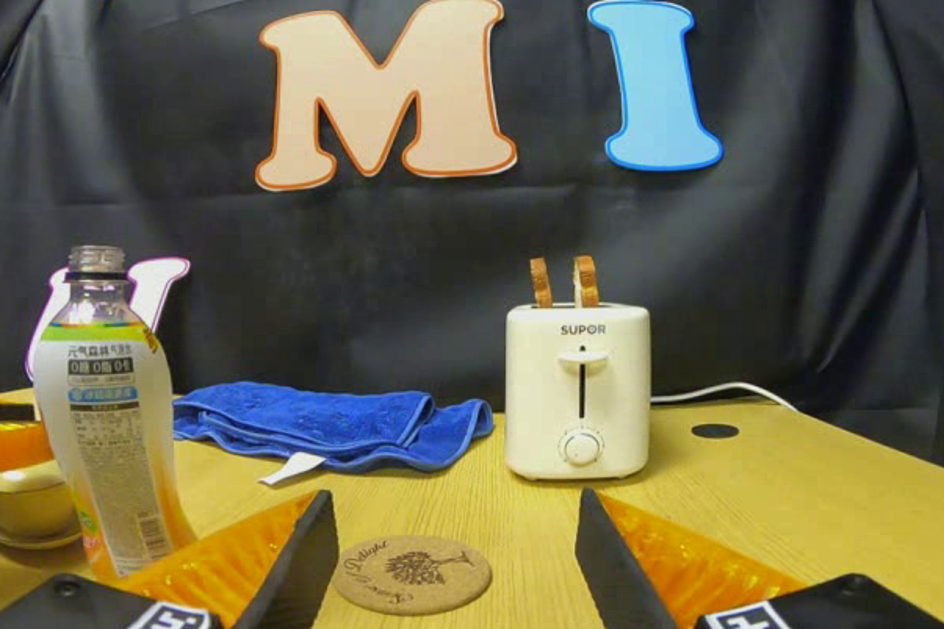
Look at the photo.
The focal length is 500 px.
Which is farther away in this picture, the bottle or the blue towel?
A. the blue towel B. the bottle
Answer:
A. the blue towel
How far is the white toaster from me, looking through this camera?
A. 81.5 cm B. 165.1 cm C. 334.3 cm D. 40.3 cm
Answer:
D. 40.3 cm
The white toaster width?
A. 7.8 cm B. 12.5 cm
Answer:
B. 12.5 cm
